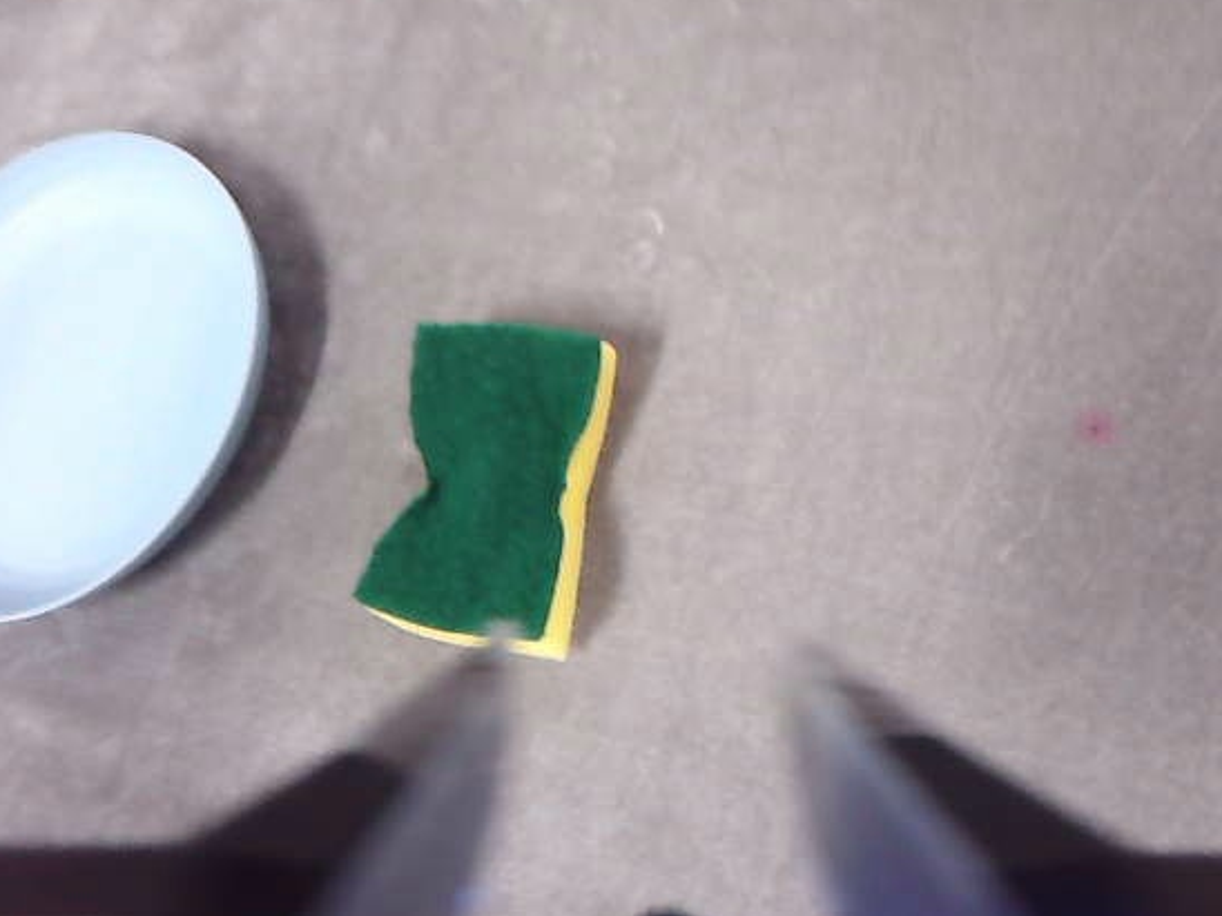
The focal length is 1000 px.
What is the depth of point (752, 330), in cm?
33.7
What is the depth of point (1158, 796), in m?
0.269
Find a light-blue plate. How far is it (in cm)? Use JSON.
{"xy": [94, 299], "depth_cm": 41.7}
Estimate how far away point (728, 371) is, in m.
0.336
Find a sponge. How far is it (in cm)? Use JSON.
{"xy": [511, 400], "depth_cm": 31.7}
